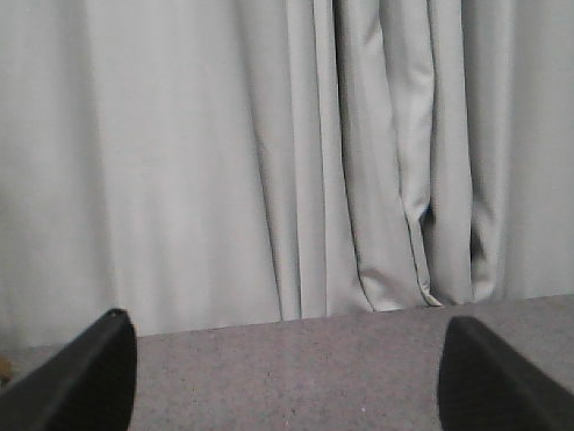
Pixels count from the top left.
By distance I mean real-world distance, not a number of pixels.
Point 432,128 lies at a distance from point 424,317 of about 23 centimetres.
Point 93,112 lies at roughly 66 centimetres from the camera.
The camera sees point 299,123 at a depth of 65 centimetres.
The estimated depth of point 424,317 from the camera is 72 centimetres.
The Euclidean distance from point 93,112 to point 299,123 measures 24 centimetres.
